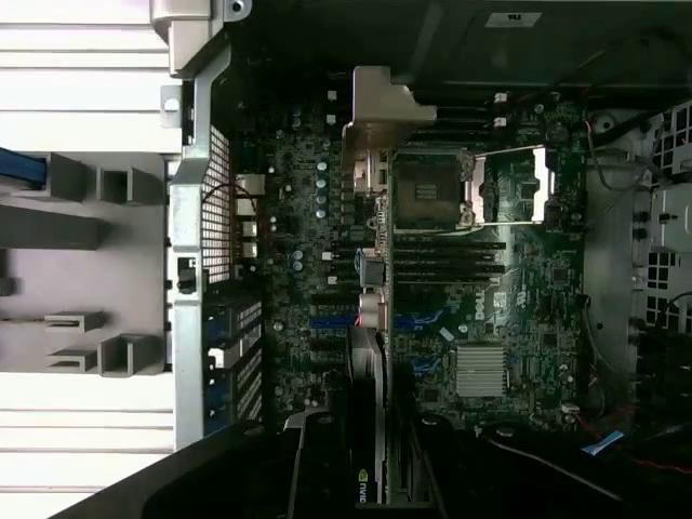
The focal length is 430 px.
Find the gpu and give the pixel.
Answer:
[371, 292]

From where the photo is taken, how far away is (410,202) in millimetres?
377

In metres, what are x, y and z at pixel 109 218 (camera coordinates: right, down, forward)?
(-0.220, -0.043, 0.396)

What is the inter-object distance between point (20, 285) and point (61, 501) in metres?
0.213

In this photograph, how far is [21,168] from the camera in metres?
0.333

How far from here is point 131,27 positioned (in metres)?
0.394

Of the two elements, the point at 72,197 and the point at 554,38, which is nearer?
the point at 554,38

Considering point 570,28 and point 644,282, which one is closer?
point 570,28

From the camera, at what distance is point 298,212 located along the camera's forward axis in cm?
38.0

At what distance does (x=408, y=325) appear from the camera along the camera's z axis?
380 millimetres

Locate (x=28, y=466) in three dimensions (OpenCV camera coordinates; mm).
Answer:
(-308, 197, 411)

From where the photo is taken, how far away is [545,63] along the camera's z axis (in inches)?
12.87

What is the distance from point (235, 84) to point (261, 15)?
4.7 centimetres

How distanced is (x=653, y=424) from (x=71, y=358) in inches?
19.07

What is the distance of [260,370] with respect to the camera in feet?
1.219

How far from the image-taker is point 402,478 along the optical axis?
0.393 ft

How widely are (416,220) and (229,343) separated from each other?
0.638 feet
